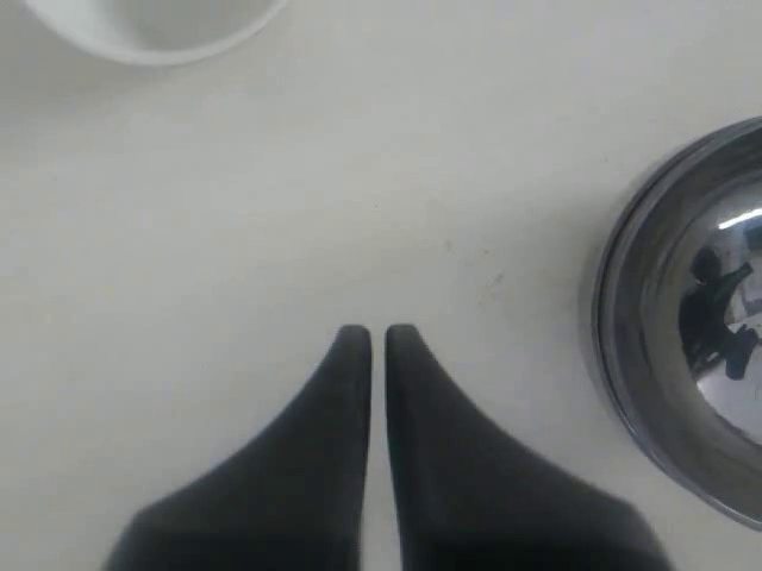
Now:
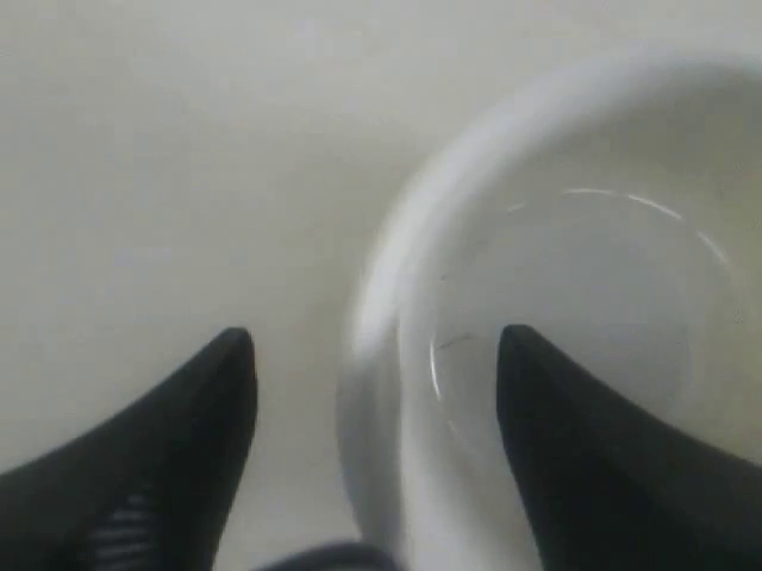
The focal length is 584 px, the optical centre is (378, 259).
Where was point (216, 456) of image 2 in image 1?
on the gripper
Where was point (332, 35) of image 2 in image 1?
out of view
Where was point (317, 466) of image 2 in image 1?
[55, 101]
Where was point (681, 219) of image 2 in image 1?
out of view
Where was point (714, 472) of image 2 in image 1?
on the gripper
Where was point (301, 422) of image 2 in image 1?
[40, 81]
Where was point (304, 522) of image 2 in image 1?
[57, 131]
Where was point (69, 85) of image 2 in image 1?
out of view
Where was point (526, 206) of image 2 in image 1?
out of view
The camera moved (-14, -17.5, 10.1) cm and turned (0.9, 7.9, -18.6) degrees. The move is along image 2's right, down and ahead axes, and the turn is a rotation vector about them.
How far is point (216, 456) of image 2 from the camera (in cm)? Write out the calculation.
In image 1: it moves with the camera, so can't triangulate
Depth by eye ≈ 10.5 cm
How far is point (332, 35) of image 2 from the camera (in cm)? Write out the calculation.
In image 1: out of view, so can't triangulate
Depth by eye ≈ 16.4 cm
